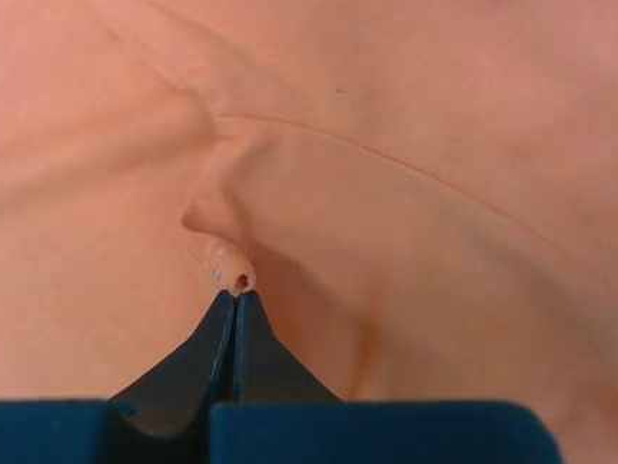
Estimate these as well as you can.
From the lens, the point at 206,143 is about 6.6in away.
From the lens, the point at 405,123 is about 5.9in away.
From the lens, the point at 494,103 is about 5.8in away.
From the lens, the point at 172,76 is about 6.3in away.
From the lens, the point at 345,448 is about 1.3in away.
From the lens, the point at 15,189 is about 7.3in away.
